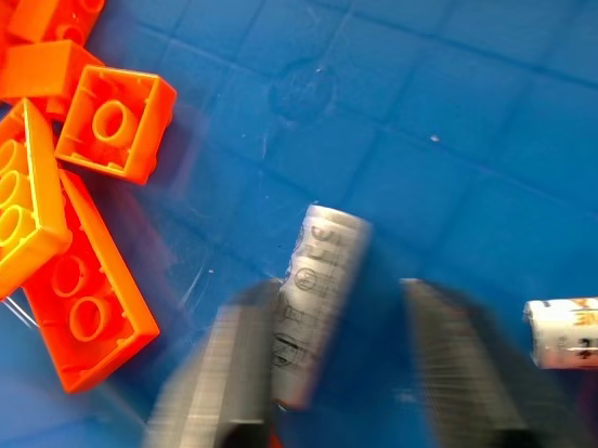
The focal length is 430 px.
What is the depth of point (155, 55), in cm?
14.9
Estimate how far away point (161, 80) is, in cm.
13.3
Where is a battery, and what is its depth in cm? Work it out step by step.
Pixel: (580, 332)
Opposite edges: (579, 298), (579, 368)
Size in pixels = 368 − 298 = 70 px
Real size ≈ 1.5 cm
Depth = focal length × real size ÷ size in pixels = 430 × 1.5 ÷ 70 = 9.2 cm
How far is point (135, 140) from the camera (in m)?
0.131
